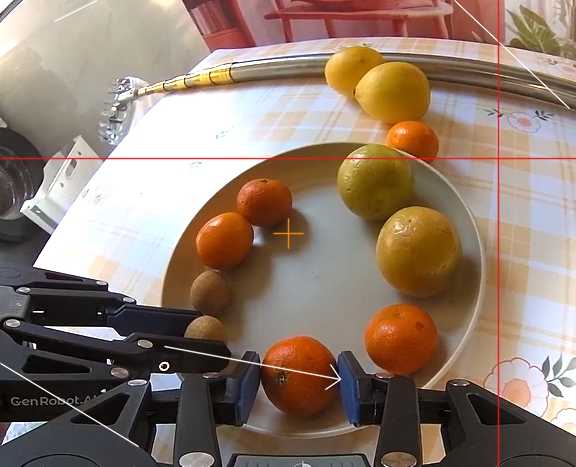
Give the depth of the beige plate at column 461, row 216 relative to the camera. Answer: I'd say 180 mm.
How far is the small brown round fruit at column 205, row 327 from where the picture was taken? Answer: Depth: 177 mm.
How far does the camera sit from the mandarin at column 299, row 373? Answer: 129 mm.
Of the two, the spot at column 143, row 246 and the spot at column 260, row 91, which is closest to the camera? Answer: The spot at column 143, row 246, it seems.
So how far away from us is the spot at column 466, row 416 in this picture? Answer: I'd say 62 mm.
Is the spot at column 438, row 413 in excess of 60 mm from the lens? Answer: Yes
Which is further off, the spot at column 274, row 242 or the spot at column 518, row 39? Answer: The spot at column 518, row 39, it's more distant.
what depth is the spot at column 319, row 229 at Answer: About 232 mm from the camera.
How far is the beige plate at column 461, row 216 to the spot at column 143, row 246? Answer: That's roughly 262 mm.
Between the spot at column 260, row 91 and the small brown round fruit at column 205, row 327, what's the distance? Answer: My estimate is 320 mm.
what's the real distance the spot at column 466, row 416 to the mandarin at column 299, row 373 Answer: Straight line: 77 mm.
